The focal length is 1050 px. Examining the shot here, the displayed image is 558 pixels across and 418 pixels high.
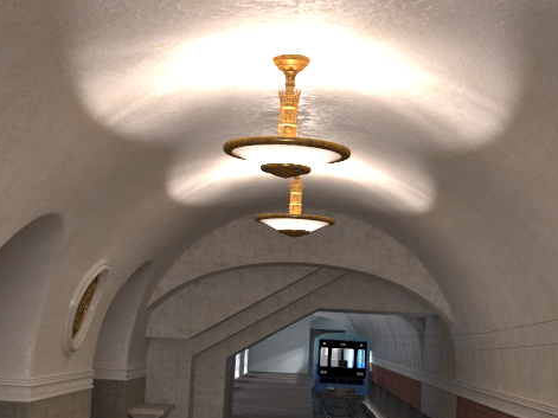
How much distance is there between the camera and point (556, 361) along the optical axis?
35.7 feet

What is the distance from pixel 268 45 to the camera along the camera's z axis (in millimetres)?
8022

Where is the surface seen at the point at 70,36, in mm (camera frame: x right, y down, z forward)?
(-1316, -1090, 6647)

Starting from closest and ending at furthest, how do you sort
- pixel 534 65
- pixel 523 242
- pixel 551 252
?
pixel 534 65
pixel 551 252
pixel 523 242

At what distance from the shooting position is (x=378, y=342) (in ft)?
125

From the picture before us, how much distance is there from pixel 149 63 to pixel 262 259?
1015 cm

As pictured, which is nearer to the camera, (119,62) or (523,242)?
(119,62)

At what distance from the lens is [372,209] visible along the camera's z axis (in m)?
15.9

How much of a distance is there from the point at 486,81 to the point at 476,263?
617cm

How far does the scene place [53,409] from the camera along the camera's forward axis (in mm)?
12246

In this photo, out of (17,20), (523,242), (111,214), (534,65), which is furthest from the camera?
(111,214)

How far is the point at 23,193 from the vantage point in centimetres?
866

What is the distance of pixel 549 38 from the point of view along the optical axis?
241 inches

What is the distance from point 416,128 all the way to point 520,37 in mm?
3456

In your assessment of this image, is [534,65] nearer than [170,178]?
Yes

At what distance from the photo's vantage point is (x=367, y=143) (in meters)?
11.3

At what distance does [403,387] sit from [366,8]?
74.0ft

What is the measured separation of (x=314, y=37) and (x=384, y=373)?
94.9ft

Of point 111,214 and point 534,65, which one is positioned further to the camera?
point 111,214

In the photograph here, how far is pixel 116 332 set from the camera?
17129 mm

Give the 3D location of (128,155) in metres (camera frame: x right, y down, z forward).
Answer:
(-1.45, -0.51, 10.13)

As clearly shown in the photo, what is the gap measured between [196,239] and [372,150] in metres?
6.50

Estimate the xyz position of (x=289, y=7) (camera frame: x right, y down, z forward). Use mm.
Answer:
(70, -1353, 7122)
